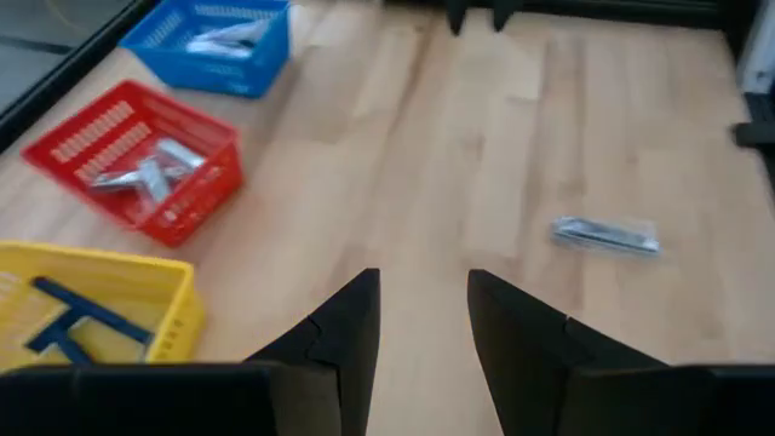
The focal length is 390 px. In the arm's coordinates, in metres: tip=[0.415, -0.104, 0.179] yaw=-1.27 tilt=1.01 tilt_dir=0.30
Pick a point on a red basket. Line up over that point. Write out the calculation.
Red basket: pixel (101, 141)
Spot straight below the gripper: (410, 422)
Gap right in the picture ≈ -0.282 m
Gap up in the picture ≈ 0.230 m
Picture right, in the arm's axes = (cos(yaw), sin(yaw)) = (cos(-1.27), sin(-1.27)) = (0.296, -0.955)
Picture up, in the arm's axes = (-sin(yaw), cos(yaw)) = (0.955, 0.296)
Move = gap right × picture right + gap up × picture up = -0.282 × (0.296, -0.955) + 0.230 × (0.955, 0.296) = (0.136, 0.337) m
Goal = tip + move = (0.415, -0.104) + (0.136, 0.337) = (0.551, 0.233) m
Distance to move = √(0.136² + 0.337²) = 0.363 m
Lined up before the move (within 0.02 m)? 0.363 ≥ 0.02, so no
